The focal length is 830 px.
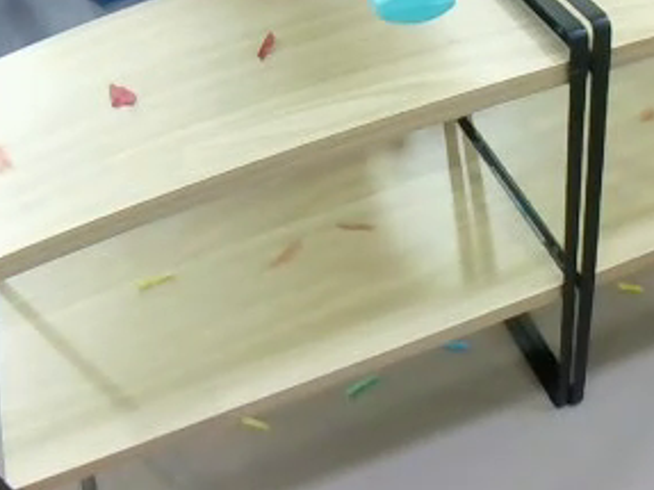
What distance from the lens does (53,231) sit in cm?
38.8

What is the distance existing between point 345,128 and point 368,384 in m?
0.352

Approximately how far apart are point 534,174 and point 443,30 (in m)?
0.203

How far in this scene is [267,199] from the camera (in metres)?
0.646

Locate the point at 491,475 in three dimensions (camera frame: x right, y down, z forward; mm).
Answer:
(127, 180, 621)

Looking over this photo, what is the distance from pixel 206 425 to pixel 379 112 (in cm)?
23.9

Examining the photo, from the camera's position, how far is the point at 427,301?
0.546m

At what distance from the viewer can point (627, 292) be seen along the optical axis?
2.329 feet

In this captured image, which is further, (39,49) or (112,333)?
(112,333)

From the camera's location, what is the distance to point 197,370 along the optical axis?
54.5cm

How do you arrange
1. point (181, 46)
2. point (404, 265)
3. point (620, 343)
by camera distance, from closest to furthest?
point (181, 46), point (404, 265), point (620, 343)

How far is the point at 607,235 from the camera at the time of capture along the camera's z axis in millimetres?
553

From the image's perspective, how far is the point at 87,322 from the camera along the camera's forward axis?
23.37 inches

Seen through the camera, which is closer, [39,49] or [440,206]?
[39,49]

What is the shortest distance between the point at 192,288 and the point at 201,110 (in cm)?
19.8

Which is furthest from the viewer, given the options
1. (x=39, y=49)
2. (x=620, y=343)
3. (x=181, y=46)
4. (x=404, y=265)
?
(x=620, y=343)

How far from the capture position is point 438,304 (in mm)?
542

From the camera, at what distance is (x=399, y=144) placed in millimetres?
661

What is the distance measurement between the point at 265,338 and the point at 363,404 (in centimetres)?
16.9

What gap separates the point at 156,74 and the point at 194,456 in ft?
1.168

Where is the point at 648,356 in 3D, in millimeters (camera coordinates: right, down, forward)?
(272, 93, 662)

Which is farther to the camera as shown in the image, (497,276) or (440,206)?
(440,206)

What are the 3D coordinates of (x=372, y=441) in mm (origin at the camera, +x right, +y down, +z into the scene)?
(36, 160, 662)
